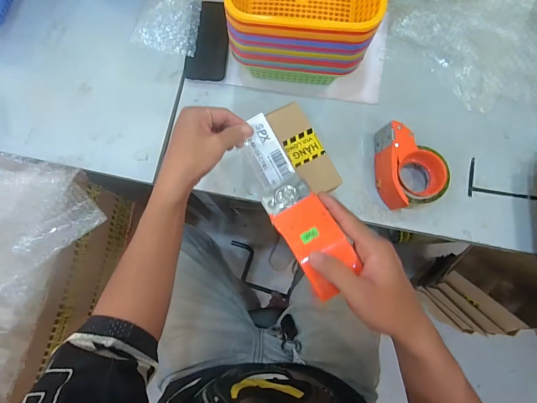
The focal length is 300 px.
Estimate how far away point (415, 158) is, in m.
0.505
